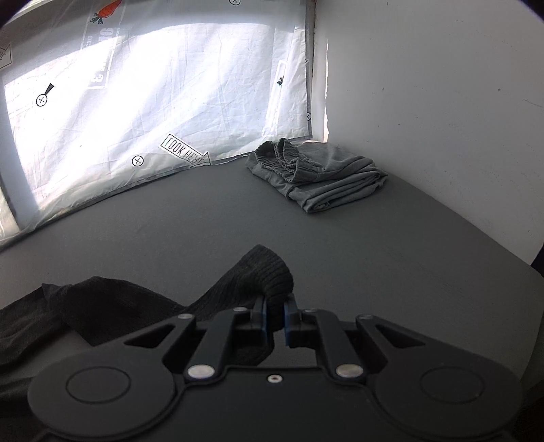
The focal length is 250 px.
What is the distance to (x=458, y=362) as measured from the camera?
50mm

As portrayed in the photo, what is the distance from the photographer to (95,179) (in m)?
0.48

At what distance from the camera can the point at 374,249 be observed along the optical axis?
369 mm

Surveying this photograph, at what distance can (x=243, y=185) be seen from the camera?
0.53 meters

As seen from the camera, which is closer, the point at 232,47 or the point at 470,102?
the point at 470,102

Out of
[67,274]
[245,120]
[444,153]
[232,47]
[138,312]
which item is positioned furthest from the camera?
[245,120]

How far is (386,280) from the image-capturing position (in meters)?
0.32

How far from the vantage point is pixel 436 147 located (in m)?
0.44

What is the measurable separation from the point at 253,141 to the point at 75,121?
0.46 meters

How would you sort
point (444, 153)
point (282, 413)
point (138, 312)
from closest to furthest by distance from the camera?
point (282, 413)
point (138, 312)
point (444, 153)

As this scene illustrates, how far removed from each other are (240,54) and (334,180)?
387 millimetres

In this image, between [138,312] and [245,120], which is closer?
[138,312]

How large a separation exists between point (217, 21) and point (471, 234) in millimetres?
710

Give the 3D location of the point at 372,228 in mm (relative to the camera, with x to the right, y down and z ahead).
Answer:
(160, -14, 409)

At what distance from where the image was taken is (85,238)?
0.39 m

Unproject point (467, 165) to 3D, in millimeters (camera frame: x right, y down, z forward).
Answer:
(379, -141, 389)

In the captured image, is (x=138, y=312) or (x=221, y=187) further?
(x=221, y=187)

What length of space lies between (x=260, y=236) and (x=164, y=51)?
456 millimetres

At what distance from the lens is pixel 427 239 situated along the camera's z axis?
385 millimetres

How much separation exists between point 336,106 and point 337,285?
535mm

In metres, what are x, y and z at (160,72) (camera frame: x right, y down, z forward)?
(-0.257, -0.361, 0.429)

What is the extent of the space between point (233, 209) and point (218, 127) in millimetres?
277

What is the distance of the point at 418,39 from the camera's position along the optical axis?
34.8 centimetres
